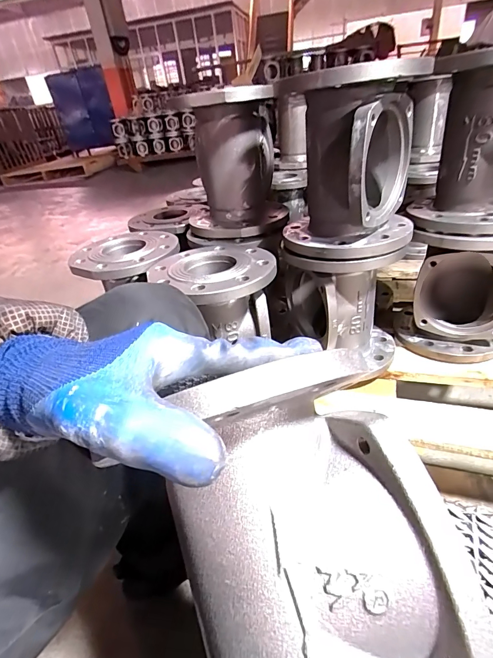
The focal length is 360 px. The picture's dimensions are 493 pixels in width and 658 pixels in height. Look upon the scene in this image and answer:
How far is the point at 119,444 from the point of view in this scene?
147mm

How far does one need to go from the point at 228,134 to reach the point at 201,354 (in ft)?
1.700

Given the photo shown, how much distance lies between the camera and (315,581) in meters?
0.179

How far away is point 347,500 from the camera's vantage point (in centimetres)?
19.7

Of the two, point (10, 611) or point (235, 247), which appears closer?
point (10, 611)

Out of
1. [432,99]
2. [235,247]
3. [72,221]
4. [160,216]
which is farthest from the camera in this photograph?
[72,221]

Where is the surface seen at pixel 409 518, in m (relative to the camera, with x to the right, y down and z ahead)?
(0.083, 0.096, 0.182)

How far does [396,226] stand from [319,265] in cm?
13.5

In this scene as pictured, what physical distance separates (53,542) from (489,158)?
64.9cm

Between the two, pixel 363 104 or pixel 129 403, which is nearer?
pixel 129 403

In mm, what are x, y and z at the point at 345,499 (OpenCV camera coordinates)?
(54, 94, 198)

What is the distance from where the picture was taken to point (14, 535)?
9.75 inches

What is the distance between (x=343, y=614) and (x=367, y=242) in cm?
42.9

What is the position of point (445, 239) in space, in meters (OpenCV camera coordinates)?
(0.294, -0.131, 0.528)

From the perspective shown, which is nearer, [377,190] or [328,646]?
[328,646]

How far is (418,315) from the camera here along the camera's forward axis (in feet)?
2.104

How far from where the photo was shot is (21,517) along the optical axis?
0.250 meters

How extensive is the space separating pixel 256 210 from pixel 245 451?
53.7 cm

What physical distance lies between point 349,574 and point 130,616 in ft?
1.624

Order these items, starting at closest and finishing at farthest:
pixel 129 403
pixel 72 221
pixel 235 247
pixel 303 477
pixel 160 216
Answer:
pixel 129 403 < pixel 303 477 < pixel 235 247 < pixel 160 216 < pixel 72 221

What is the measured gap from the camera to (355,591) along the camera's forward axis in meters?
0.175

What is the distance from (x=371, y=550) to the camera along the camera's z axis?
0.182 meters

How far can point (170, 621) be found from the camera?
0.513 meters
